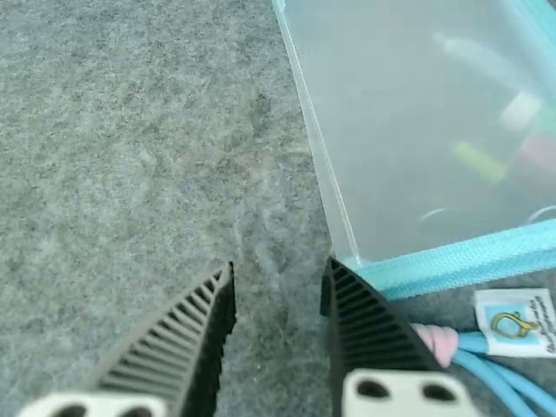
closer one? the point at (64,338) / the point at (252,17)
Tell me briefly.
I'd say the point at (64,338).
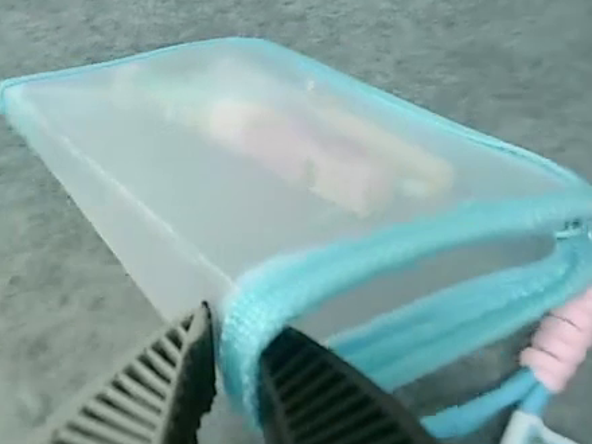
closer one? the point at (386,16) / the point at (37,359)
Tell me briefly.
I'd say the point at (37,359).
